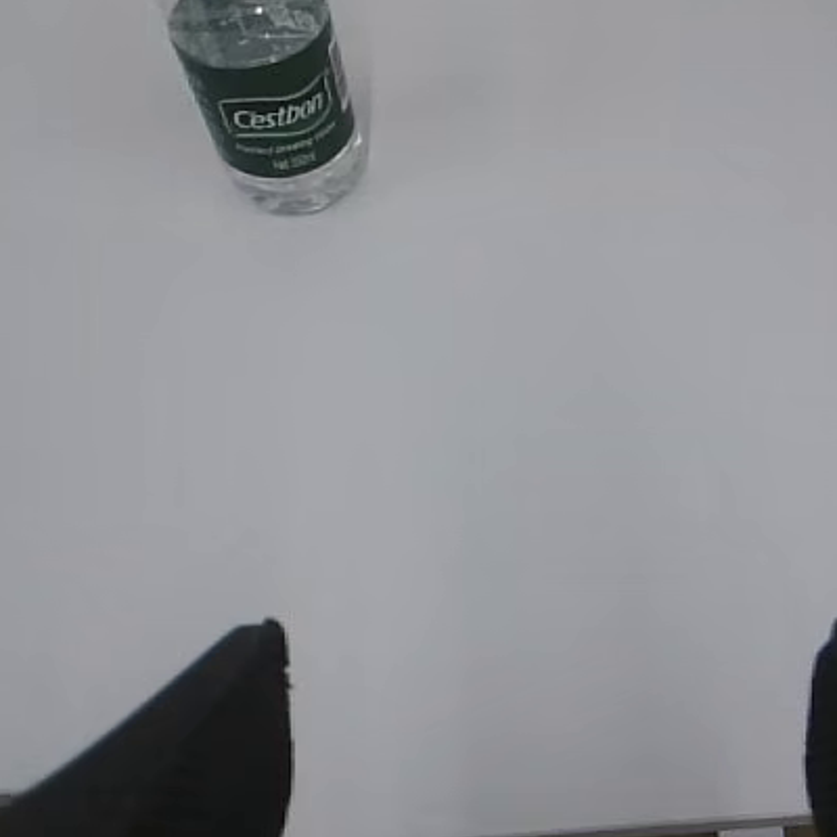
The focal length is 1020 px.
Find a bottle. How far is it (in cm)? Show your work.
Pixel: (250, 36)
Opposite edges: (197, 104), (340, 61)
Apparent span = √((340 - 197)² + (104 - 61)²) = 149 px
True span ≈ 5.6 cm
Depth = focal length · true span / apparent span = 1020 · 5.6 / 149 = 38.3 cm
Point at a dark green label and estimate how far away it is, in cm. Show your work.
Pixel: (279, 120)
Opposite edges: (206, 117), (347, 94)
Apparent span = √((347 - 206)² + (117 - 94)²) = 143 px
True span ≈ 5.4 cm
Depth = focal length · true span / apparent span = 1020 · 5.4 / 143 = 38.5 cm
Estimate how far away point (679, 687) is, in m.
0.334
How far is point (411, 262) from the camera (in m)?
0.425
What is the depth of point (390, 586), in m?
0.353
